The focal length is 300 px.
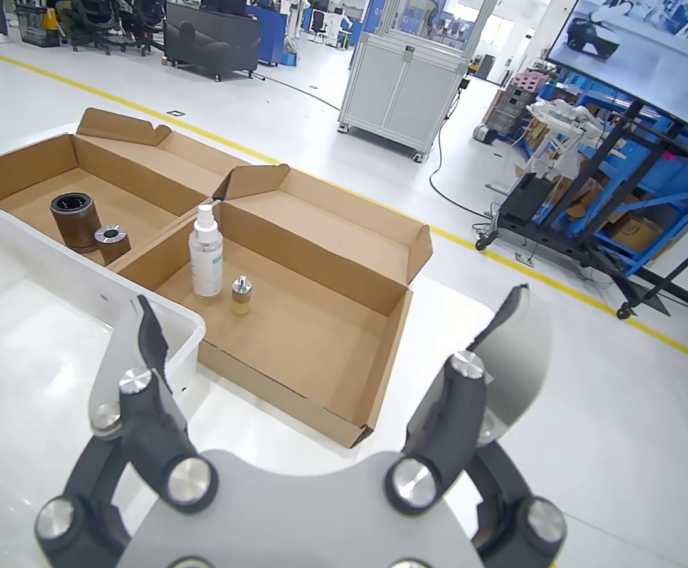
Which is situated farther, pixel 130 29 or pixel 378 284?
pixel 130 29

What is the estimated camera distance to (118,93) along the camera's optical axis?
2143mm

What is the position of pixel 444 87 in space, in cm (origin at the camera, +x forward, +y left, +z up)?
(233.4, -78.8, 153.7)

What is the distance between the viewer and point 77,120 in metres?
1.71

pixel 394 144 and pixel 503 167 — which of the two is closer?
pixel 394 144

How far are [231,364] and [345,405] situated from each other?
0.470 ft

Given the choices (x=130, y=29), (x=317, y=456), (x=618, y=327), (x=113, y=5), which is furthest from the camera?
(x=130, y=29)

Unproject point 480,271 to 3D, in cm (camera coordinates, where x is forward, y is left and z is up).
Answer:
(177.0, -77.0, 6.9)

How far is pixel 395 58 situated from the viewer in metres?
2.29

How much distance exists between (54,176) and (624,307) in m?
2.63

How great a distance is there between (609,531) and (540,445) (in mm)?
318

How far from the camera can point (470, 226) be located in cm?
211.8

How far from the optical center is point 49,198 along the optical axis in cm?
43.3

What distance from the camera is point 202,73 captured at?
2995 mm

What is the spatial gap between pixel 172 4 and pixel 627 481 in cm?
460.0

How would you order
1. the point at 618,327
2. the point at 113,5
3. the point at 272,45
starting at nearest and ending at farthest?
1. the point at 618,327
2. the point at 113,5
3. the point at 272,45

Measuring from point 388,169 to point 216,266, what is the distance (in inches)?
90.87

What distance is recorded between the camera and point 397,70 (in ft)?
7.67

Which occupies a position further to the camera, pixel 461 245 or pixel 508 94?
pixel 508 94

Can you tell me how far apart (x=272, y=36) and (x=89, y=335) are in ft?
15.15

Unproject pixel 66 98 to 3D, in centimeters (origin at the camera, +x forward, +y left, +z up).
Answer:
(188.4, 204.7, 137.4)

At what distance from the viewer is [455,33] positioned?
226.9 cm

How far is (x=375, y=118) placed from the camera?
8.467 ft
